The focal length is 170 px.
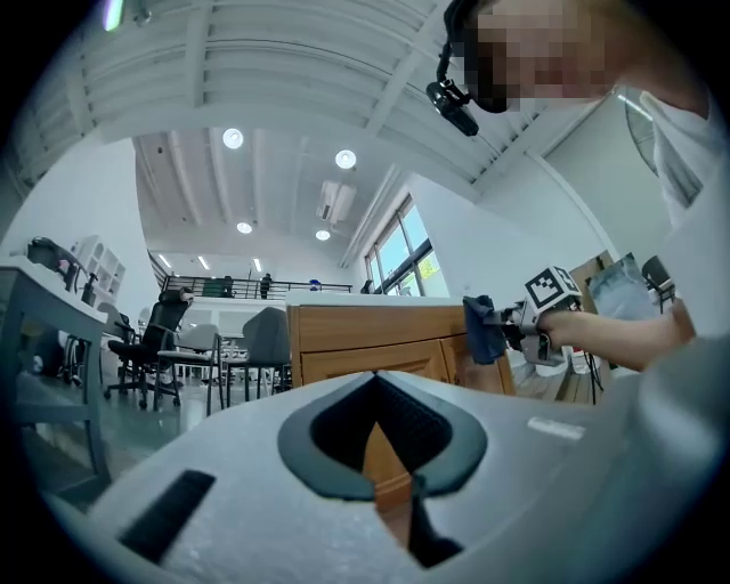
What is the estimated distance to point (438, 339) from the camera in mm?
348

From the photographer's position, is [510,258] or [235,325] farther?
[235,325]

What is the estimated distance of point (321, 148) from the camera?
13.146ft

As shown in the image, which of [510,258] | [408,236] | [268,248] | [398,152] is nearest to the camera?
[398,152]

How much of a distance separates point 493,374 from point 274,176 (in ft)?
21.966

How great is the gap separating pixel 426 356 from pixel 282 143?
6.046 metres

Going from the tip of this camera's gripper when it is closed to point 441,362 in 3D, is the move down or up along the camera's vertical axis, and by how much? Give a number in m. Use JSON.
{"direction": "down", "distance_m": 0.100}

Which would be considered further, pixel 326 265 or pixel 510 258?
pixel 326 265

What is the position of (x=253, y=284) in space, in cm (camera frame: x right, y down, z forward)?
(-473.1, -14.6, 623.8)

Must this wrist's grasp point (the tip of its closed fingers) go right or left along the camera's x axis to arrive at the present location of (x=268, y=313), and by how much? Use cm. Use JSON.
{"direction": "left", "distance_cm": 76.0}

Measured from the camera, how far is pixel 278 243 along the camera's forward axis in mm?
6778

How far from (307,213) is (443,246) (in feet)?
17.393

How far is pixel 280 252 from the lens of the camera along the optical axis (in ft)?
22.154

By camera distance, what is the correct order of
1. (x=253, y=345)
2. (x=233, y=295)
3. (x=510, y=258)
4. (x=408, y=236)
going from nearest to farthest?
1. (x=253, y=345)
2. (x=510, y=258)
3. (x=408, y=236)
4. (x=233, y=295)

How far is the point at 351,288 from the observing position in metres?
7.657

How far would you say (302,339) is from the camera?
24.0cm

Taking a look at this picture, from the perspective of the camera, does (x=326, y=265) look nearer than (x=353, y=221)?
No

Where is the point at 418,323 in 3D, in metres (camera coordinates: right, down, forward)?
(0.099, 0.072, 0.341)

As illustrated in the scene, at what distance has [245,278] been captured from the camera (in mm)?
6099

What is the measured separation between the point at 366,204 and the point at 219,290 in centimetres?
638.0

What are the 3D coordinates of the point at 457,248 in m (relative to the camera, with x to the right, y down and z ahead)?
(1.564, -0.714, 2.823)

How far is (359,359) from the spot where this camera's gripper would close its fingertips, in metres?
0.167

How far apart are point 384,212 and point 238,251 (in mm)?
5962

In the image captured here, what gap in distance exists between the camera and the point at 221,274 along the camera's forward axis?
18.599ft

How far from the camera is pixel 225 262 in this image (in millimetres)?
5772

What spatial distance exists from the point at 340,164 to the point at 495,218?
3.843 m

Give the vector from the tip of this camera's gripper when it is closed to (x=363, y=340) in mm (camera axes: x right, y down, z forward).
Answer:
(-19, 34, 169)
